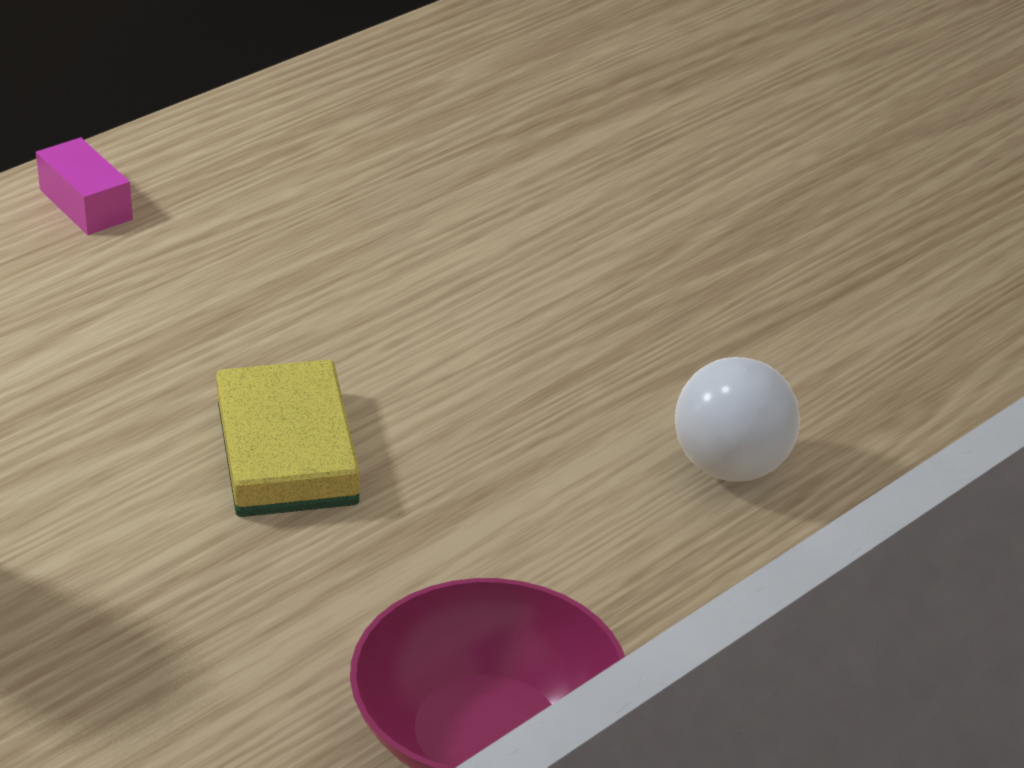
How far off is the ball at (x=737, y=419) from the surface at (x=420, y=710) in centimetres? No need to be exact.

24

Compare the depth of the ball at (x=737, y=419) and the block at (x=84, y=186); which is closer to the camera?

ball

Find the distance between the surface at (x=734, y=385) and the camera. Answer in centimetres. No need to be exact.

116

